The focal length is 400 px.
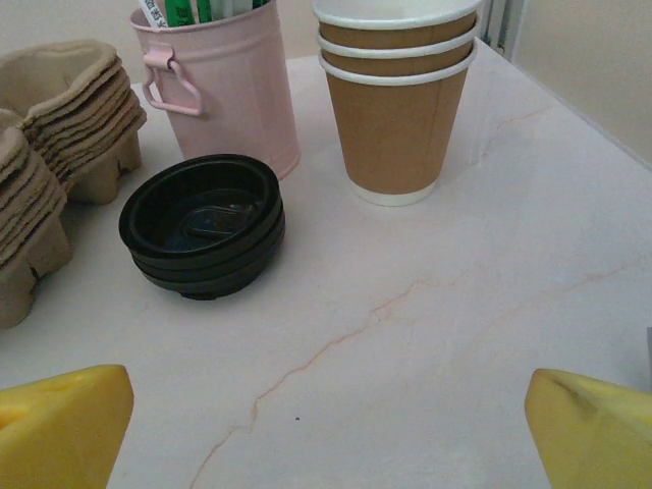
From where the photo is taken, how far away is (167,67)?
22.7 cm

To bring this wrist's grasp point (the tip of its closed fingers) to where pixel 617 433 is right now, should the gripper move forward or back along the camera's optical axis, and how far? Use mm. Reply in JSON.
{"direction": "back", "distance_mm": 27}

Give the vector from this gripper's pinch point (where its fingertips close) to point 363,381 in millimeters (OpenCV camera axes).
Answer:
(17, 29, 89)

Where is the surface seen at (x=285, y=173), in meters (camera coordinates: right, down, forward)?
(-0.029, -0.053, 0.303)

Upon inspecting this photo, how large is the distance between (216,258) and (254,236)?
2.2 cm

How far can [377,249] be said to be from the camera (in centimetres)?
24.2

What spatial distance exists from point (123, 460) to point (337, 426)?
9.2cm

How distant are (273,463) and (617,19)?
1.448 ft

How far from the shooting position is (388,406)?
0.17 meters

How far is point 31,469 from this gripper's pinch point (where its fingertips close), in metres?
0.06

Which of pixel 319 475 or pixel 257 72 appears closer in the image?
pixel 319 475

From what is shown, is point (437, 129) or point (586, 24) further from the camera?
point (586, 24)

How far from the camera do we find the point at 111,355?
20.7 cm

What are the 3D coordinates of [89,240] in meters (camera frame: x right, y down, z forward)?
(-0.163, -0.002, 0.275)

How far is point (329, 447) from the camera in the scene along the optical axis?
16.5 cm

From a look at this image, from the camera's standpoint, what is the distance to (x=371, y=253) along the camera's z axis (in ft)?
0.79

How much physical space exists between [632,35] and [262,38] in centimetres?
32.0

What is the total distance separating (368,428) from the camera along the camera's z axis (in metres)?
0.17

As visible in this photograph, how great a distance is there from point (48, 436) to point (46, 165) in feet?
0.69

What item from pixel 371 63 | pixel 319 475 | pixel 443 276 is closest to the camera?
pixel 319 475

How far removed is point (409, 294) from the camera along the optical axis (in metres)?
0.22

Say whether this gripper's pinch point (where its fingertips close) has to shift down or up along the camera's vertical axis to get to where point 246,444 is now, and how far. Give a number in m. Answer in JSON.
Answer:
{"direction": "down", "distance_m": 0.051}

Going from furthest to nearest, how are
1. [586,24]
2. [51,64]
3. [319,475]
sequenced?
[586,24], [51,64], [319,475]

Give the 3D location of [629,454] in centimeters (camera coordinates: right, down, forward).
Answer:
(5.0, 3.4, 6.5)

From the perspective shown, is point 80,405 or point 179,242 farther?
point 179,242

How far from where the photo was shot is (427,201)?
0.880ft

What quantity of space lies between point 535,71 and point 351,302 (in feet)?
1.36
